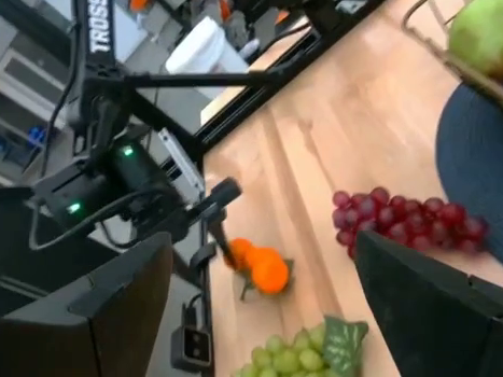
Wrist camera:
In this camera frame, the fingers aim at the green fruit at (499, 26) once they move up.
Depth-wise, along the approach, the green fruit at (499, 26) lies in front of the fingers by twenty-one centimetres.
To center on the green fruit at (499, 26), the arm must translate right.
